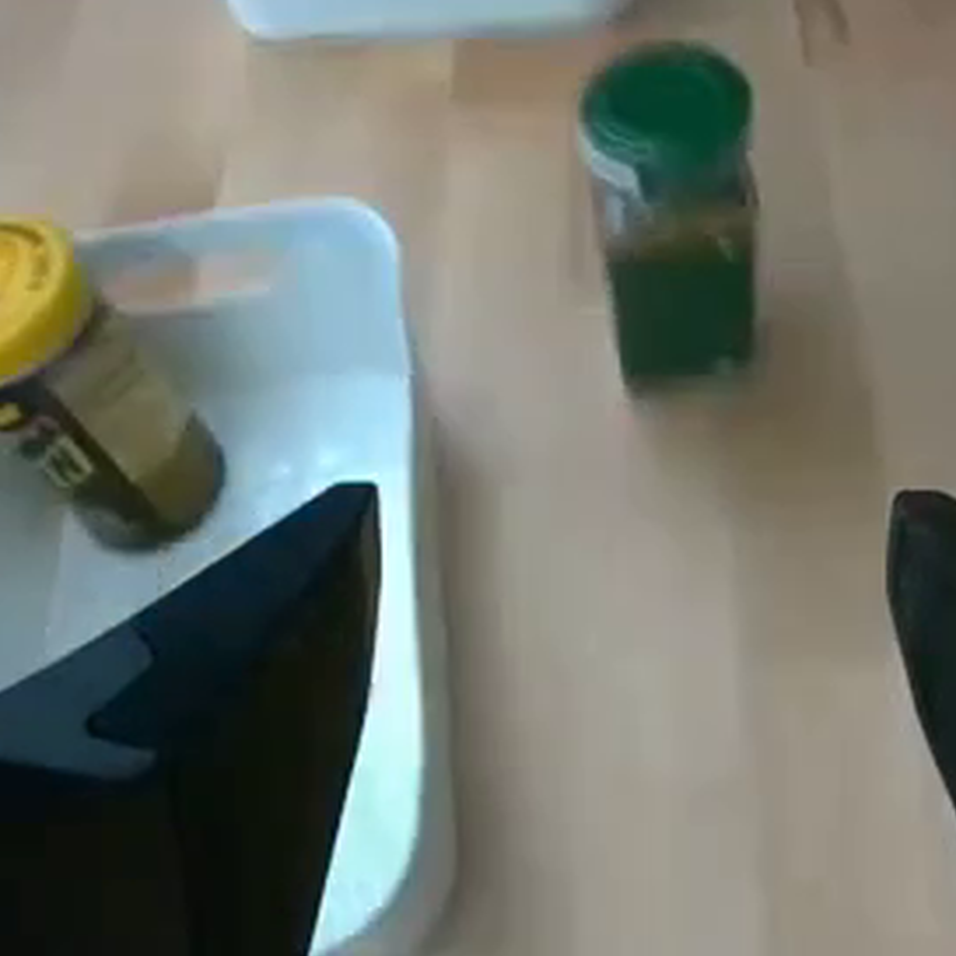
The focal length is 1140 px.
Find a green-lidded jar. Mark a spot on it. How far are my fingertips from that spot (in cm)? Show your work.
Where the fingertips would meet: pixel (609, 542), depth ~ 11.0 cm
Green-lidded jar: pixel (670, 92), depth ~ 29.4 cm
Forward = object depth - fingertip depth = 29.4 - 11.0 = 18.4 cm
Right of the fingertips ~ 3.3 cm
Down from the fingertips ~ -8.4 cm
Total distance = sqrt(forward**2 + right**2 + down**2) = sqrt(18.4**2 + 3.3**2 + (-8.4)**2) = 20.5 cm
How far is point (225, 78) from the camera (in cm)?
49.4
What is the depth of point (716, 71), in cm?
29.6
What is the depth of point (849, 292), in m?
0.380
